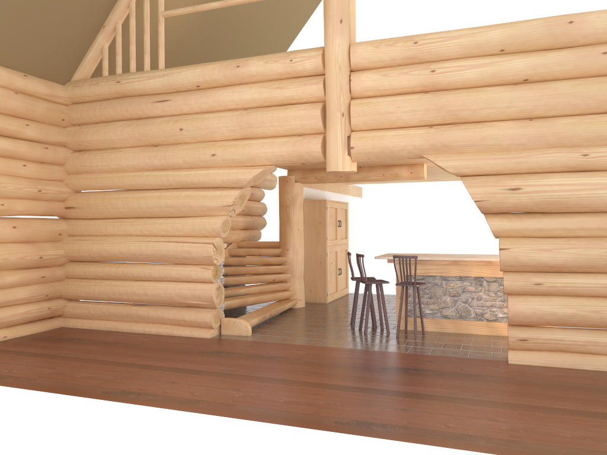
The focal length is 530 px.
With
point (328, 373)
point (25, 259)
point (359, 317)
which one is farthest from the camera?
point (359, 317)

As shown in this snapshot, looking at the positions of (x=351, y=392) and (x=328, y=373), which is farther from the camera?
(x=328, y=373)

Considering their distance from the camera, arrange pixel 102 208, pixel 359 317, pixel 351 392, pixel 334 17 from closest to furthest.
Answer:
1. pixel 351 392
2. pixel 334 17
3. pixel 102 208
4. pixel 359 317

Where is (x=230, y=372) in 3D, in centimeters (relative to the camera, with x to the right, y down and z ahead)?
(-90, 179, 649)

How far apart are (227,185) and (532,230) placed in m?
4.56

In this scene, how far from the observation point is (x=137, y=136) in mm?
8998

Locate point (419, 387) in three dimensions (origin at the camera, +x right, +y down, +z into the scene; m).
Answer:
(1.29, 1.77, 5.84)

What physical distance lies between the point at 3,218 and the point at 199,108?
3.68 meters

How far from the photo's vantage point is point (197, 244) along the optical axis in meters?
8.54

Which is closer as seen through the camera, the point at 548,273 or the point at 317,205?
the point at 548,273

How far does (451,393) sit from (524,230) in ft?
8.32

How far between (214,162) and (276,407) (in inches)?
176

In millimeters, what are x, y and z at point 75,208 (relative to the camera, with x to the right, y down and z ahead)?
(-4147, -340, 9564)

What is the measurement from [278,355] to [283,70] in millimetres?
4266

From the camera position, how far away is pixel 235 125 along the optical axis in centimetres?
833

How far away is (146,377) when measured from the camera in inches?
247

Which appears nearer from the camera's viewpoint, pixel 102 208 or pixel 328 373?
pixel 328 373

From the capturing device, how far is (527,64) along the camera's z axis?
6854 mm

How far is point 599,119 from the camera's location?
21.5 feet

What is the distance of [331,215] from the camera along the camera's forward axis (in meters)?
12.6

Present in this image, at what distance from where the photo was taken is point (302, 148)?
25.9 ft

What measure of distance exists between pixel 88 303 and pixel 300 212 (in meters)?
4.72

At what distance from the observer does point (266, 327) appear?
929cm
